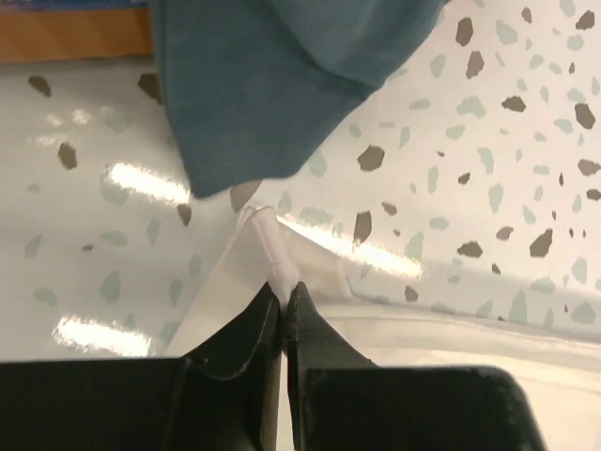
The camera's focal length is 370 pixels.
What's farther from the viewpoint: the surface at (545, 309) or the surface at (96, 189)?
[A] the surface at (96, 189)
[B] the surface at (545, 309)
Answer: [B] the surface at (545, 309)
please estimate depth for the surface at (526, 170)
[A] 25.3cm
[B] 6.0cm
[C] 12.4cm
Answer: [A] 25.3cm
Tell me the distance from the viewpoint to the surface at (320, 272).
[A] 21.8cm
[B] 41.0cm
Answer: [A] 21.8cm
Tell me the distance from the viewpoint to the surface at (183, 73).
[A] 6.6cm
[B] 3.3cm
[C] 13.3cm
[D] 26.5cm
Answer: [C] 13.3cm
